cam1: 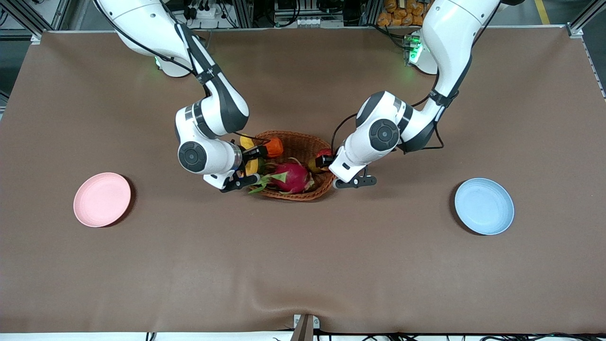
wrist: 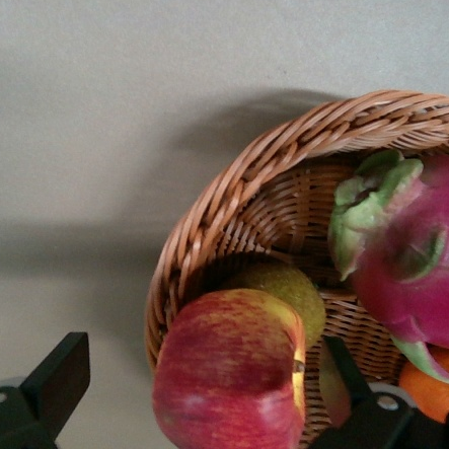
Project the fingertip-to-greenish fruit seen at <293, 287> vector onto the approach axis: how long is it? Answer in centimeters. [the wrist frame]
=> Depth-wise, along the approach, the greenish fruit seen at <293, 287> lies in front of the fingers by 4.7 cm.
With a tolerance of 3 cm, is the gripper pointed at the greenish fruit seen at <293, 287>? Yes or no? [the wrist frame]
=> No
